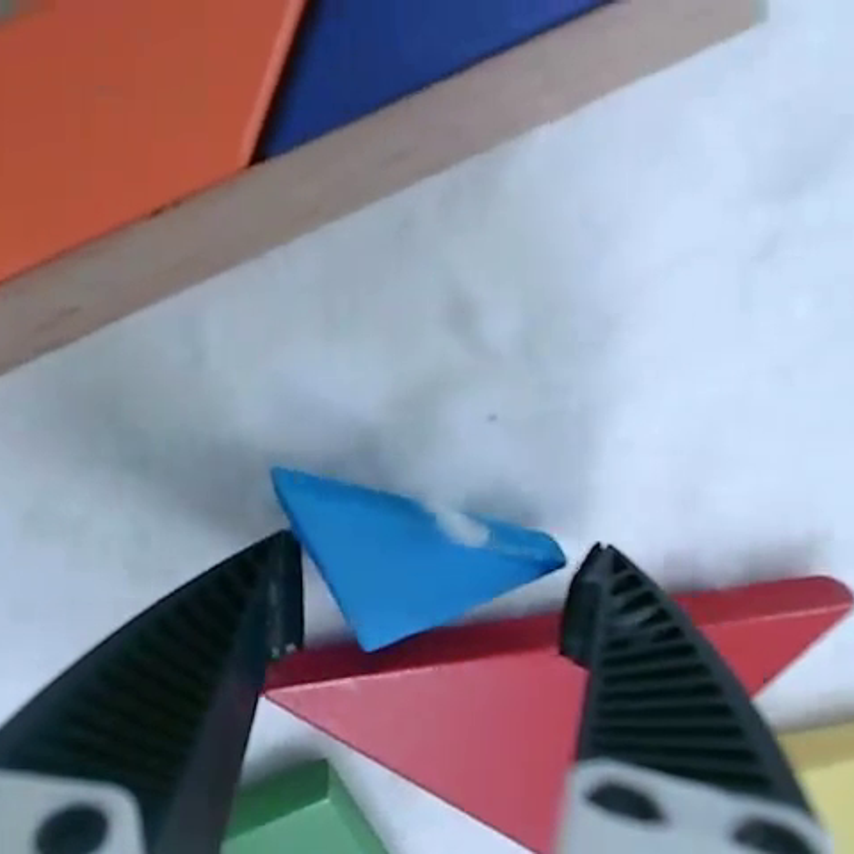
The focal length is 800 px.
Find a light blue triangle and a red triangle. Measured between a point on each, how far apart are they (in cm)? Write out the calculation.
Light blue triangle: at (402, 552), depth: about 11.7 cm
Red triangle: at (536, 703), depth: about 13.3 cm
Gap across the image: about 3.6 cm
Depth gap = 13.3 - 11.7 = 1.6 cm
Total distance = sqrt(gap across the image^2 + depth gap^2) = sqrt(3.6^2 + 1.6^2) = 3.9 cm
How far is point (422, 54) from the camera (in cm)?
9.4
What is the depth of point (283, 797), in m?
0.140
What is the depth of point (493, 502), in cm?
12.8
